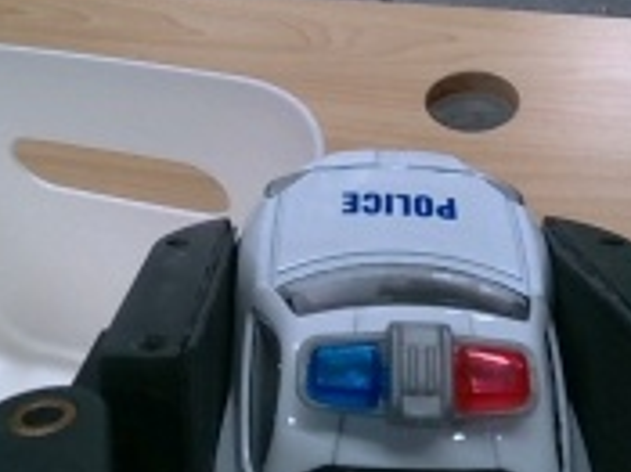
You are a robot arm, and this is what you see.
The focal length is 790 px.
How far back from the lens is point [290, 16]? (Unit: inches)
approx. 19.3 inches
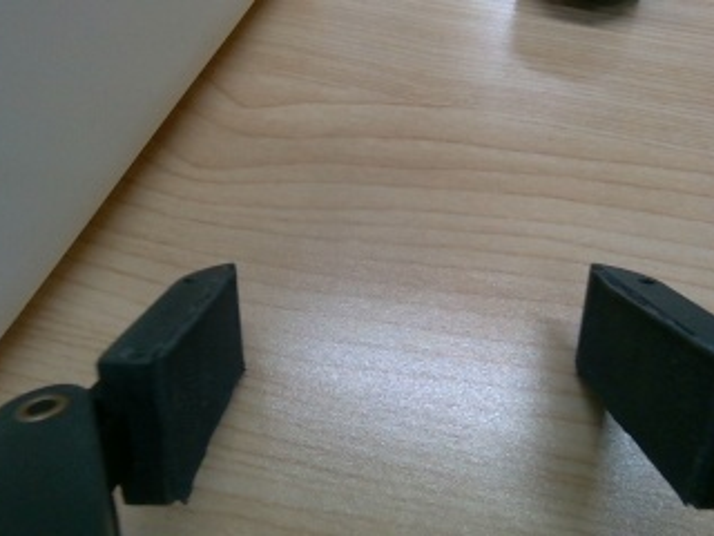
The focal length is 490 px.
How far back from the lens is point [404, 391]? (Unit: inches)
approx. 4.0 inches
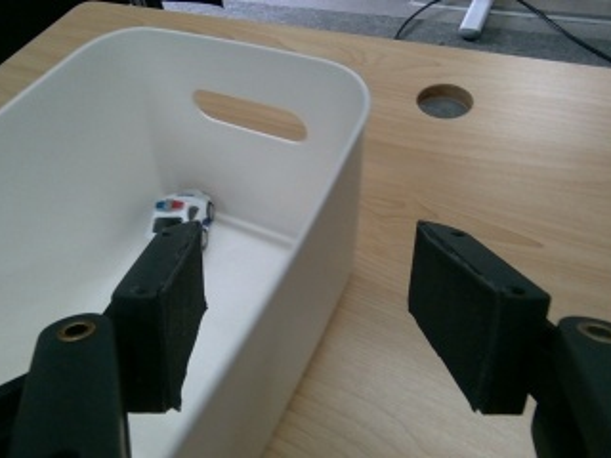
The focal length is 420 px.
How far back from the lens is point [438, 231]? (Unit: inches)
approx. 3.7 inches
